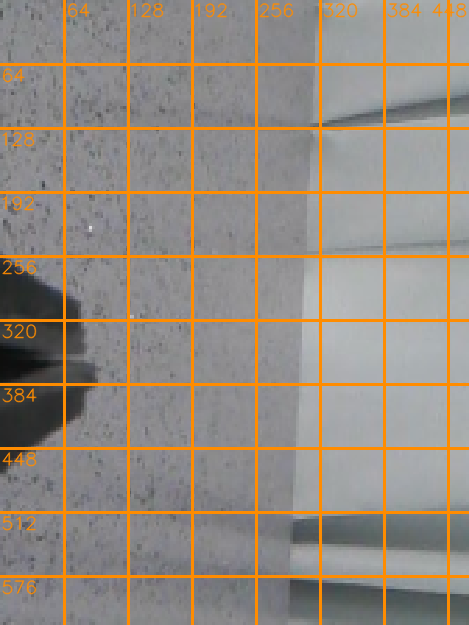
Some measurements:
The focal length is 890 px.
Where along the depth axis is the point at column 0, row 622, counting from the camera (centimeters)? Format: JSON {"result_cm": 28.0}
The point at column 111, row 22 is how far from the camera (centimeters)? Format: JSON {"result_cm": 34.6}
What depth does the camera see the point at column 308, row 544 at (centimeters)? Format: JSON {"result_cm": 63.0}
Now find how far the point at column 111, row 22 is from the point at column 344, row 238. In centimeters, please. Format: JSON {"result_cm": 30.8}
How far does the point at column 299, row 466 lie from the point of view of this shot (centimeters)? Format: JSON {"result_cm": 62.3}
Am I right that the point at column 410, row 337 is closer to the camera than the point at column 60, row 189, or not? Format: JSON {"result": false}
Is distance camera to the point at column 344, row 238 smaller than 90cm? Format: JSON {"result": true}
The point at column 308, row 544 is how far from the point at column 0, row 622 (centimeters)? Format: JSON {"result_cm": 37.9}
